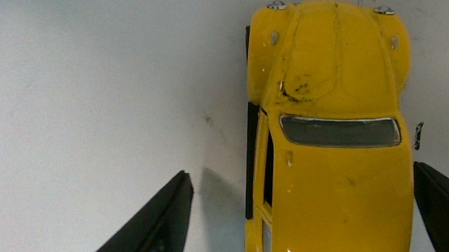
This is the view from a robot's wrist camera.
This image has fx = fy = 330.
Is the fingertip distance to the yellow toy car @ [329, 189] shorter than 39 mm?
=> yes
